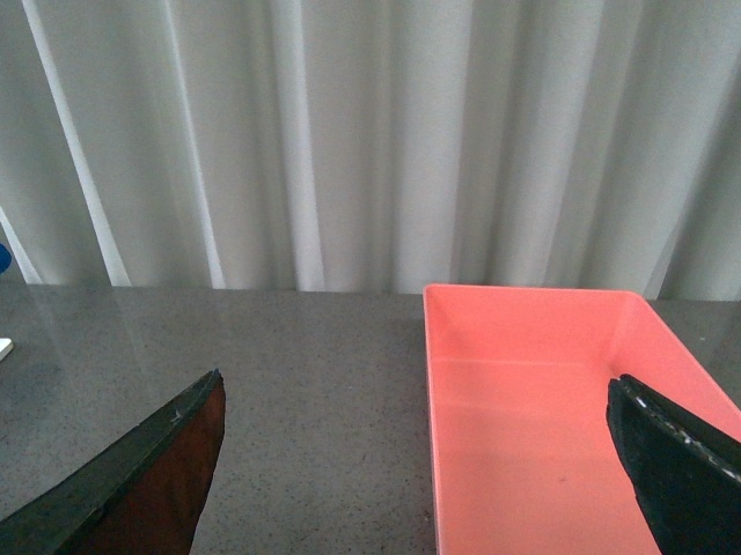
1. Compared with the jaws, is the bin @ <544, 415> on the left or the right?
right
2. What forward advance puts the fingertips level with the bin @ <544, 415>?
10.9 in
